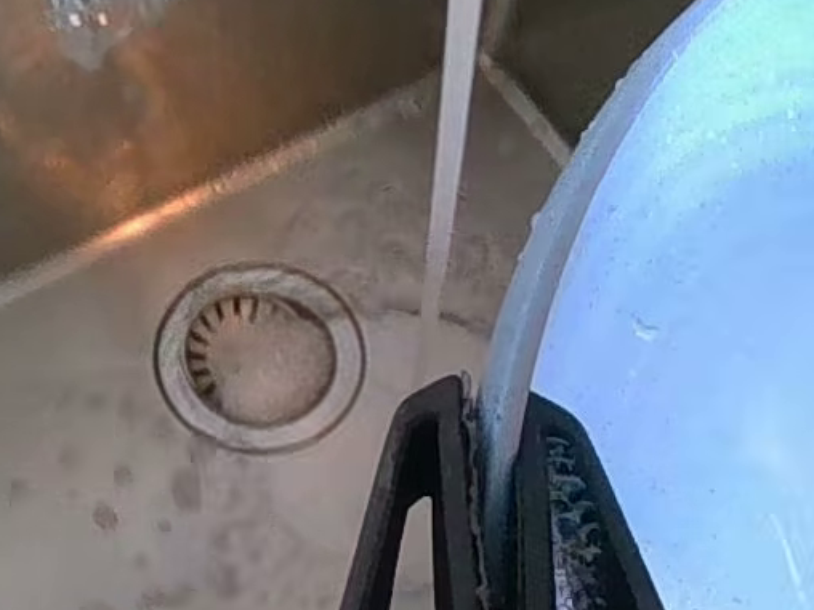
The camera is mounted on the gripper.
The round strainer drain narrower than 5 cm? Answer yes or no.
No.
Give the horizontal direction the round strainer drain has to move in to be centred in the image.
Right.
